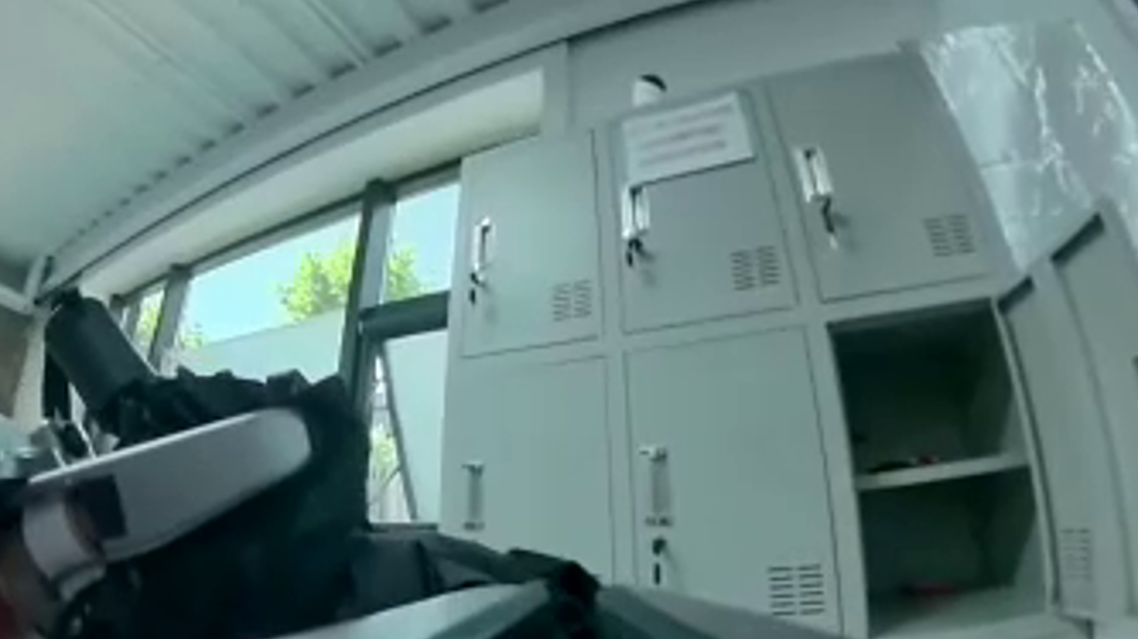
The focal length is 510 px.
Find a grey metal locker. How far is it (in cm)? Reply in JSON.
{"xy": [729, 500], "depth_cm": 64.1}
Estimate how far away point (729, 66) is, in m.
1.409
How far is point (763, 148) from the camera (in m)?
0.790
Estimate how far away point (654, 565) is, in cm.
64.8
